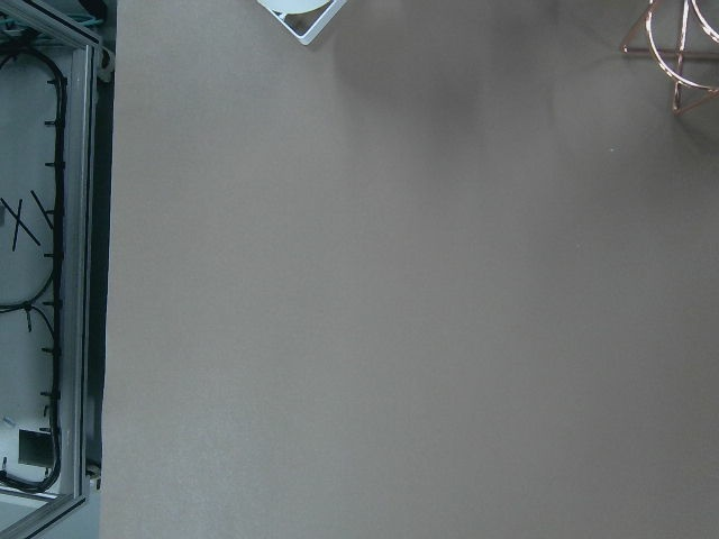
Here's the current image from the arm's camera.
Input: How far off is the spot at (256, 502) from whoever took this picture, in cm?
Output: 42.7 cm
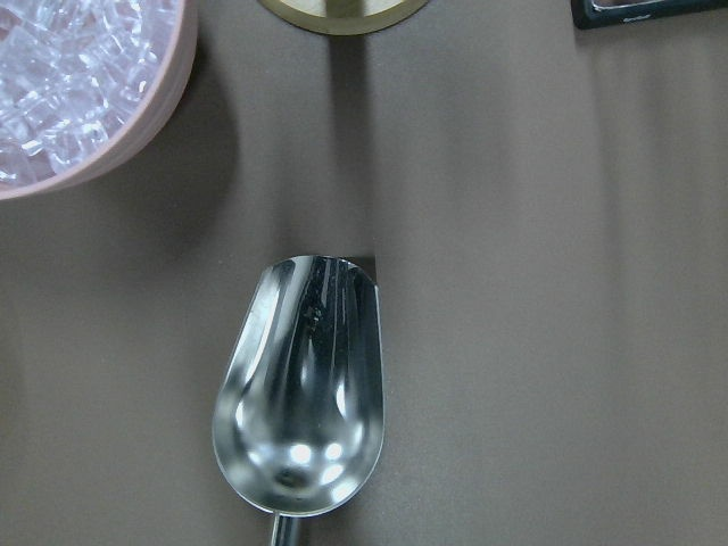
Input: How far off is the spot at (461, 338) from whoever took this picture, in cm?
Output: 33.1 cm
